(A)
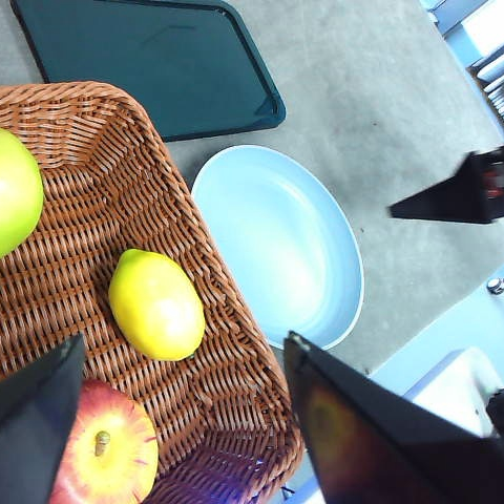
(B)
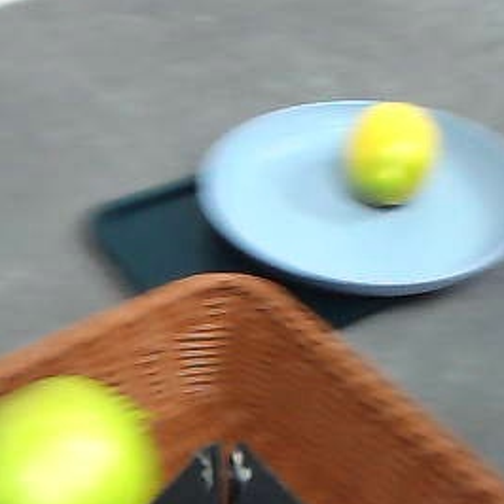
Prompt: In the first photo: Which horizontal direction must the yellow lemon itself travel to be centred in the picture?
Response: Right

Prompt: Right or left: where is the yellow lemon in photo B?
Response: Right

